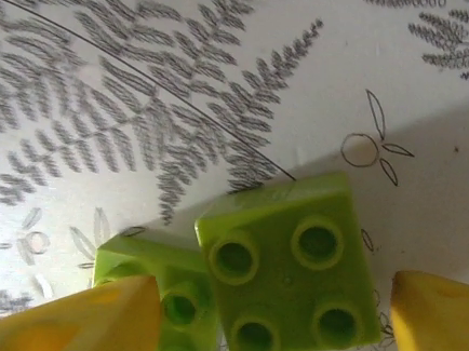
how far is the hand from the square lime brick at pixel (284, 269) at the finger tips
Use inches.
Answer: Around 0.5in
